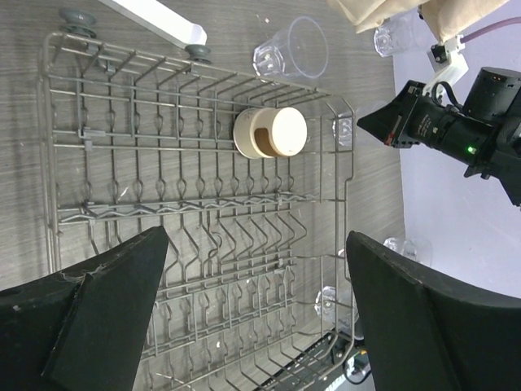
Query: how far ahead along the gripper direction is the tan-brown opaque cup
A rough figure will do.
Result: Roughly 0.24m.
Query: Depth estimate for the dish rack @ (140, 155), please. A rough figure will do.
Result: Close to 0.40m.
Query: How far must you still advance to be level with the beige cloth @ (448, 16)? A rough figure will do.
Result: Roughly 0.14m ahead of the tips.
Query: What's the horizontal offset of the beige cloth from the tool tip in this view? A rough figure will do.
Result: It comes to 0.12m to the right.
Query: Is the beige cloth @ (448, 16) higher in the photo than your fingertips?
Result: Yes.
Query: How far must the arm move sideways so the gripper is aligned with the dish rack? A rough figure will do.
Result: It's 0.15m to the left.
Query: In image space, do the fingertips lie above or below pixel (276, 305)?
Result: The fingertips appear above pixel (276, 305) in the picture.
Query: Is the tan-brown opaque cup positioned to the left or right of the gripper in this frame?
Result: Right, that's it.
